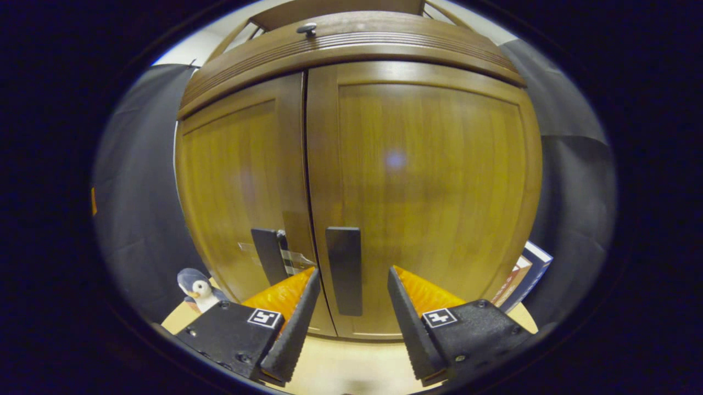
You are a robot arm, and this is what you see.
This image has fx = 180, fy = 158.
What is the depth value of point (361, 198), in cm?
16.5 centimeters
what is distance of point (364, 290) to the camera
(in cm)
20.5 centimeters
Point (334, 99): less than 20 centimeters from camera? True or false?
true
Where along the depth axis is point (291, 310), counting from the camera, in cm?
8.1 centimeters
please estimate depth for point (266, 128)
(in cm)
15.7 centimeters
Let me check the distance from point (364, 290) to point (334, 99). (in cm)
25.4 centimeters
